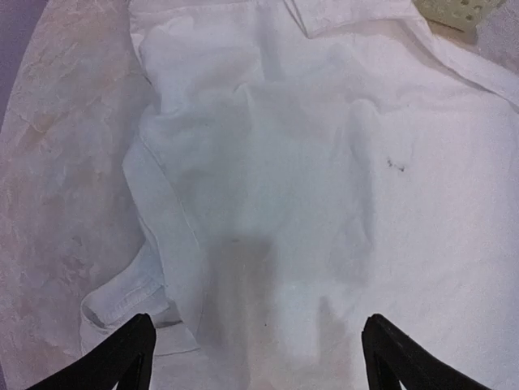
Find the gripper displacement, left-right and up-down in the camera view, that aligns it with the white cloth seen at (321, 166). Tell me briefly.
=> 41mm right and 27mm up should do it.
If we only count the gripper's forward direction, how far is the white cloth from the fingertips? Tell me briefly.
=> 104mm more.
